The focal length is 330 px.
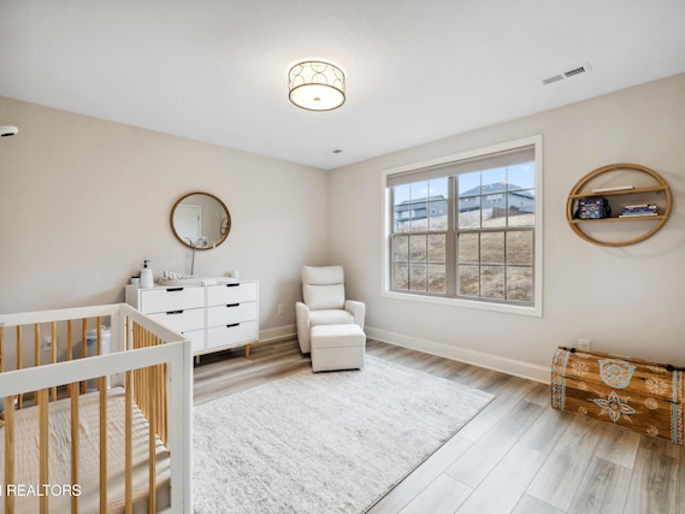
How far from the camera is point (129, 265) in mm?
3368

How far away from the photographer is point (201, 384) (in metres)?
2.98

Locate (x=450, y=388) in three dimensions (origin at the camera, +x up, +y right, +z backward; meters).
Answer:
(-1.12, 0.93, -2.79)

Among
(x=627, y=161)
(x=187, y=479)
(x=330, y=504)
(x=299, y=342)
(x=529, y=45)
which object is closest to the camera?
(x=187, y=479)

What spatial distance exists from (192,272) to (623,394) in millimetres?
3982

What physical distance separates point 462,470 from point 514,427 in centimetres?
63

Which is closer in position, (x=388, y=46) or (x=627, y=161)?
(x=388, y=46)

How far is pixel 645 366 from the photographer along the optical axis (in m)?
2.15

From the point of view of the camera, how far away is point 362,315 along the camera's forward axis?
12.5 ft

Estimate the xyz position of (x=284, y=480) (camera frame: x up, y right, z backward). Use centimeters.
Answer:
(-117, -30, -174)

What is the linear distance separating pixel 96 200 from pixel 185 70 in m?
1.67

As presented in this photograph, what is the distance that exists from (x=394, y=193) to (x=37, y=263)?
3610 millimetres

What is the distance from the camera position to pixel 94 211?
3172mm

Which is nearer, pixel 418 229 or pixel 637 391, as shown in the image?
pixel 637 391

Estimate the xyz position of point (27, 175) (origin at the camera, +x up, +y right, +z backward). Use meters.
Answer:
(0.68, -2.60, -2.87)

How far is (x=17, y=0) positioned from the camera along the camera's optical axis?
5.60 feet

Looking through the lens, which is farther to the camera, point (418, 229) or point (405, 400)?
point (418, 229)

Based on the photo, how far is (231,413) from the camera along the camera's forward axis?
2.46m

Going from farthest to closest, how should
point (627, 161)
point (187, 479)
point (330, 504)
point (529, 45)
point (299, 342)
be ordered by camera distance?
point (299, 342) > point (627, 161) > point (529, 45) > point (330, 504) > point (187, 479)

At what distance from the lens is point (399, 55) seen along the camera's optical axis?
2077 millimetres

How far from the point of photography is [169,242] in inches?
143

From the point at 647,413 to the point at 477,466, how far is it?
1220mm

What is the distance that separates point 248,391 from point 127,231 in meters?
1.98
